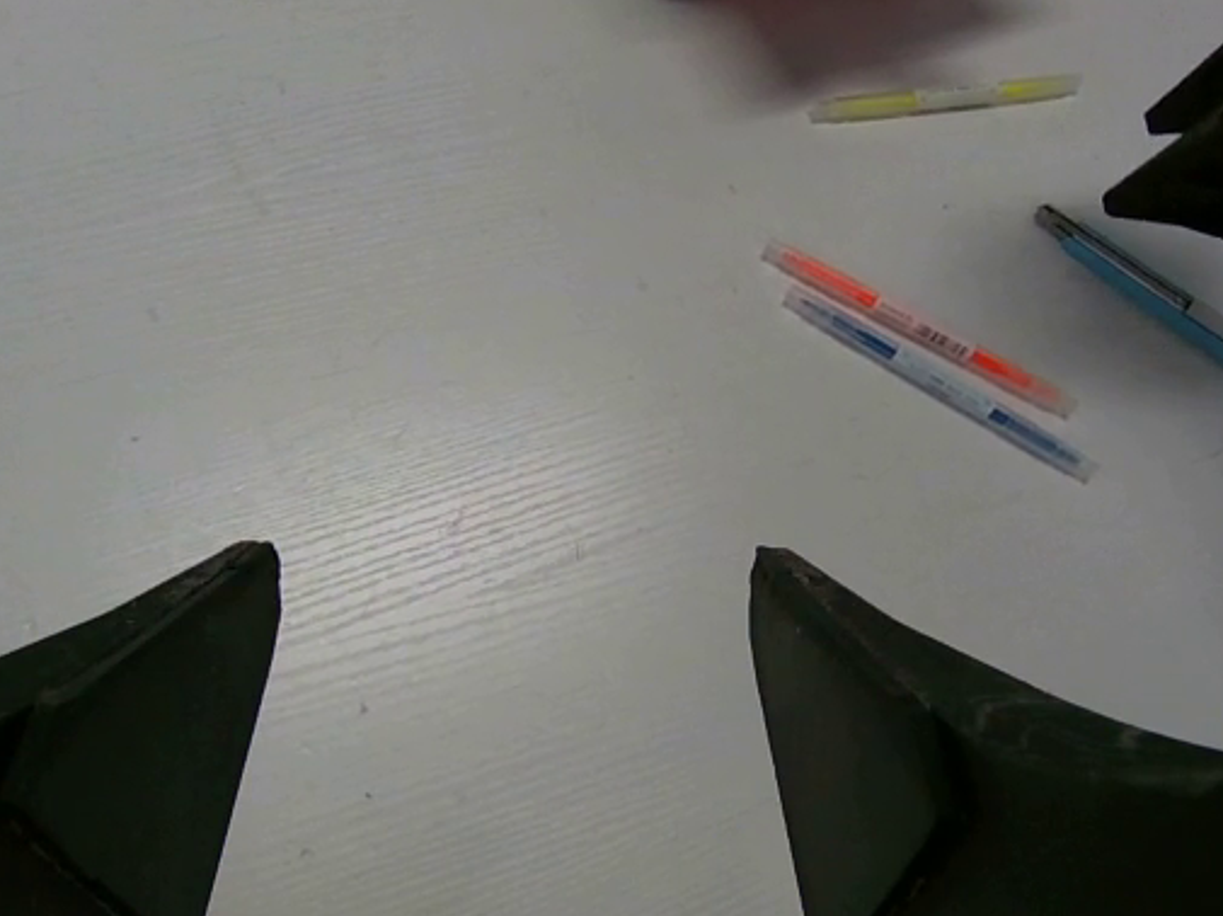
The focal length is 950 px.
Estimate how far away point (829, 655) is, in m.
0.105
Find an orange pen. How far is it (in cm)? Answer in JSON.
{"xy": [800, 267], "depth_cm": 42.2}
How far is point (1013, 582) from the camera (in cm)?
39.0
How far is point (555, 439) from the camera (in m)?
0.381
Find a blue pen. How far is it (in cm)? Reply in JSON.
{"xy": [1161, 299], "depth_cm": 44.2}
